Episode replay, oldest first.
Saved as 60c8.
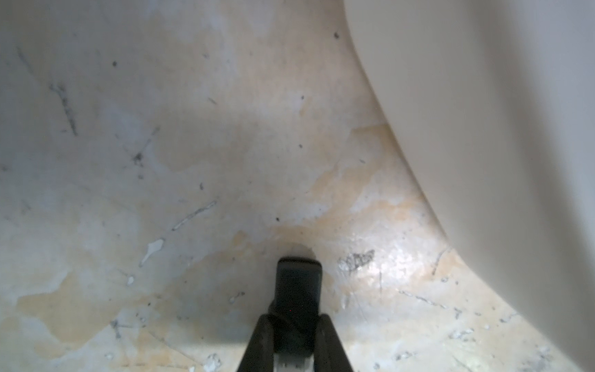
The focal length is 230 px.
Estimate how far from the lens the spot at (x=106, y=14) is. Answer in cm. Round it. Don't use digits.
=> seven centimetres
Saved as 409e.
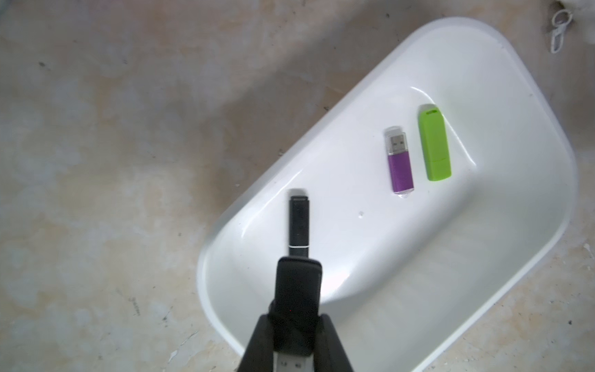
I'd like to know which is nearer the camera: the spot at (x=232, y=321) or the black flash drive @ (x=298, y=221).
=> the spot at (x=232, y=321)
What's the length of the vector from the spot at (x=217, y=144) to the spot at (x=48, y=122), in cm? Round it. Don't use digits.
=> thirteen centimetres
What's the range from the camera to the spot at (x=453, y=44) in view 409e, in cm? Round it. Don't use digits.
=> fifteen centimetres
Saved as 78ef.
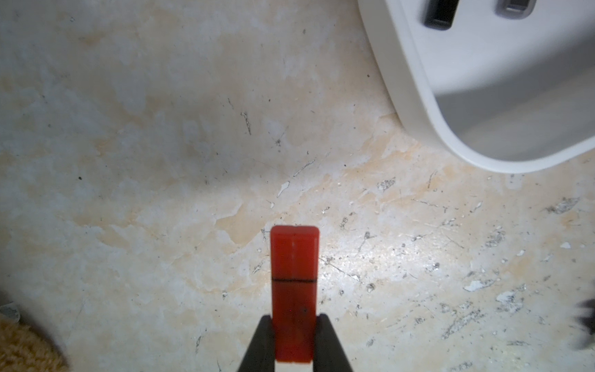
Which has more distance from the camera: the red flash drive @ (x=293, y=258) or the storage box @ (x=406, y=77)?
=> the storage box
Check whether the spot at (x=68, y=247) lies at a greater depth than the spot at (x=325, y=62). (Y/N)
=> Y
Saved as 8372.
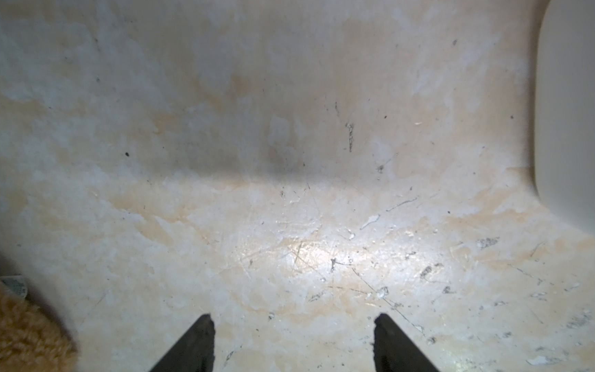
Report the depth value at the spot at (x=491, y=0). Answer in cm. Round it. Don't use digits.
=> twelve centimetres
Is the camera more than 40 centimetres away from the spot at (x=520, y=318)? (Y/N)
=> N
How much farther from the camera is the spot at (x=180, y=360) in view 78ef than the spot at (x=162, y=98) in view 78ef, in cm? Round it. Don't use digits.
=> three centimetres
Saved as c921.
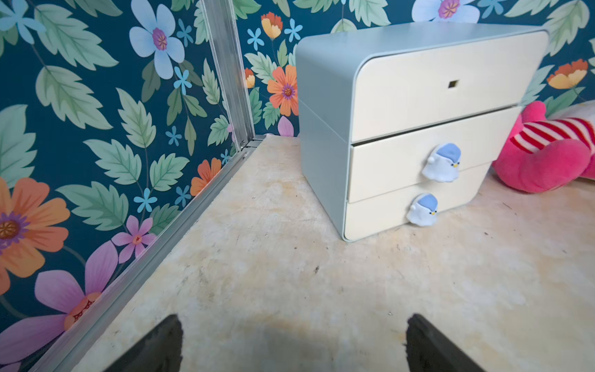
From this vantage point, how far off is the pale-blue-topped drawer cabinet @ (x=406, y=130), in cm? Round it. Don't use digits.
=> nineteen centimetres
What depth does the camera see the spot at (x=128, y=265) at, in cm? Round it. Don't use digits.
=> thirty centimetres
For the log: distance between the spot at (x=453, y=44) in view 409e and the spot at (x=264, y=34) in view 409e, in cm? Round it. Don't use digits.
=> fourteen centimetres
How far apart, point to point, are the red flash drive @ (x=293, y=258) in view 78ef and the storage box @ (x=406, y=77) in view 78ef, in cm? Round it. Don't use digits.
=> ten centimetres
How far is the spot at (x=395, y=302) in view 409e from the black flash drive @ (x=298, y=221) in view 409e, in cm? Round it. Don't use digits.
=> eleven centimetres
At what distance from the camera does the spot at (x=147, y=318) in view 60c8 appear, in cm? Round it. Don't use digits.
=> ten centimetres
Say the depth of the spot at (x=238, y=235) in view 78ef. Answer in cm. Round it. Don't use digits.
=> nineteen centimetres
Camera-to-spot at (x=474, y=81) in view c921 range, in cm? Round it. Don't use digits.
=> eighteen centimetres
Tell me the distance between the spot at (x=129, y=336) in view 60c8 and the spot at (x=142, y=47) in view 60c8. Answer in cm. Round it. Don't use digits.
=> eleven centimetres
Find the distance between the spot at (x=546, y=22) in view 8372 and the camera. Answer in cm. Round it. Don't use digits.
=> twelve centimetres
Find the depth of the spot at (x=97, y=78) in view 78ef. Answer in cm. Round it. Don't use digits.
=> eighteen centimetres
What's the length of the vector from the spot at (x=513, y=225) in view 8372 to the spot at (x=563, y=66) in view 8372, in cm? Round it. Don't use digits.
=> nine centimetres
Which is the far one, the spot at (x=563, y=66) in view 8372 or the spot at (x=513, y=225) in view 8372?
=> the spot at (x=513, y=225) in view 8372
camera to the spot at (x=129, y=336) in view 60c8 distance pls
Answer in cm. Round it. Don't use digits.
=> ten centimetres
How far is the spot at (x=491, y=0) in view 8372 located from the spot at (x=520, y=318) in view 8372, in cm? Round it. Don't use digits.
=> twenty centimetres
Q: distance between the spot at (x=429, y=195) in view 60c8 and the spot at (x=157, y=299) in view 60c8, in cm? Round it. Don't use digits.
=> eleven centimetres
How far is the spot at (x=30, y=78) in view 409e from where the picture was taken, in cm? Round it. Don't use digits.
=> nineteen centimetres
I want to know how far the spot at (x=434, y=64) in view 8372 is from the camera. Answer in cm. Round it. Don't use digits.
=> thirteen centimetres
